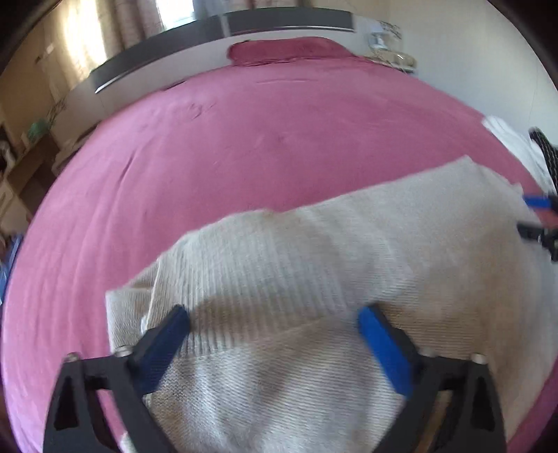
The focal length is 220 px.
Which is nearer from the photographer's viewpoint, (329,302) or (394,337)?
(394,337)

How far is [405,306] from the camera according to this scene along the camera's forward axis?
97 mm

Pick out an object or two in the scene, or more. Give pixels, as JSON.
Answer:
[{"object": "pink bedspread", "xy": [243, 146]}, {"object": "lamp", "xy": [383, 45]}, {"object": "pink pillow", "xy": [289, 50]}, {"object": "dark headboard", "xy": [223, 31]}, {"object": "cream knitted sweater", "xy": [314, 251]}]

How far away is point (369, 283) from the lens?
0.107 m

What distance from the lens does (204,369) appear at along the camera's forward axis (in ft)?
0.295

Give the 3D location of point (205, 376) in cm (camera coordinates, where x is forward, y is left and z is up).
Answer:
(8.8, 3.4, -6.8)

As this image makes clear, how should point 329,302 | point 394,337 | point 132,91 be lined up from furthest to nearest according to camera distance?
point 132,91, point 329,302, point 394,337

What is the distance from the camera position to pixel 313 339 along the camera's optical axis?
95 mm

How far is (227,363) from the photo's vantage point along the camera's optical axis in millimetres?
91

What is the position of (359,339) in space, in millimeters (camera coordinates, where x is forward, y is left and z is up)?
(92, -42, -49)

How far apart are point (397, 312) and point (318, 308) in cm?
4.4

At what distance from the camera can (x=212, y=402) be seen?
79mm

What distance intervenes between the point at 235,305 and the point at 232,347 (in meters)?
0.023

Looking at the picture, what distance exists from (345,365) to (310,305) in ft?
0.117

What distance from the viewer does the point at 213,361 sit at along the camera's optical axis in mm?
92

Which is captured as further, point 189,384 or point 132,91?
point 132,91

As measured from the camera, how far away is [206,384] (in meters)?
0.085

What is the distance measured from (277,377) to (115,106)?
5.318ft
